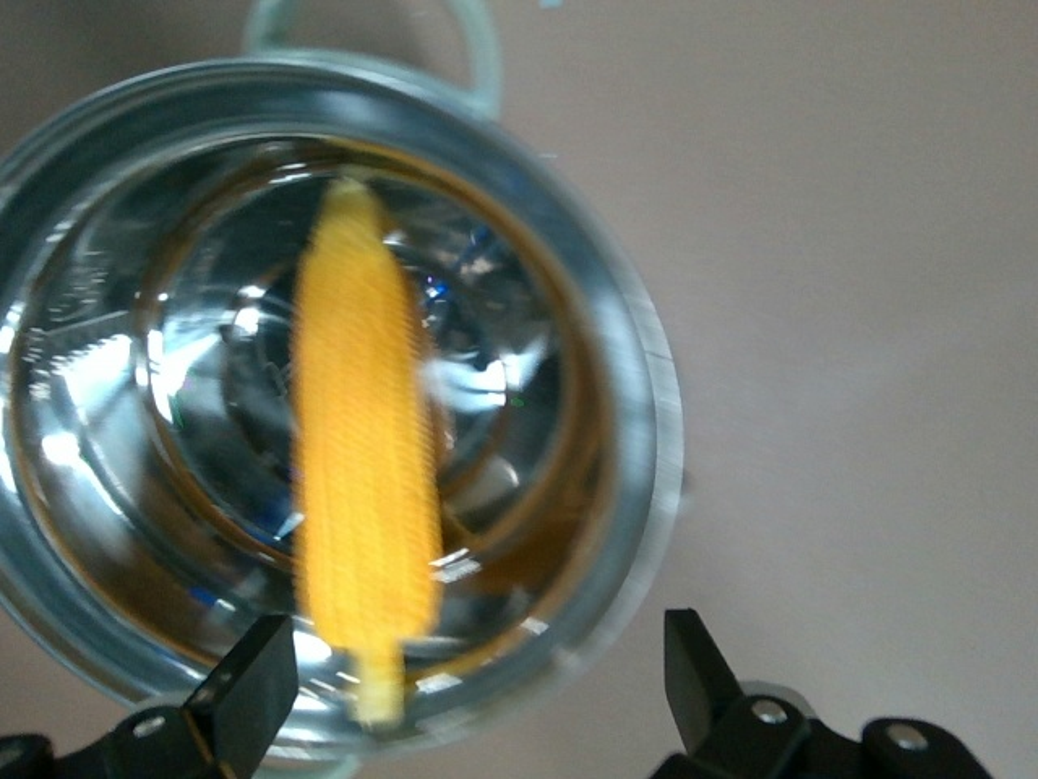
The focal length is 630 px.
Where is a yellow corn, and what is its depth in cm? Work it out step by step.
Location: (365, 473)
Edges: (370, 192), (370, 727)
Span in the image = 727 − 192 = 535 px
Real span ≈ 21.2 cm
Depth = focal length × real span / span in the image = 630 × 21.2 / 535 = 25.0 cm
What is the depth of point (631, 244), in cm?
32.1
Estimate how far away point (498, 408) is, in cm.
33.9
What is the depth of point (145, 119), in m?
0.180
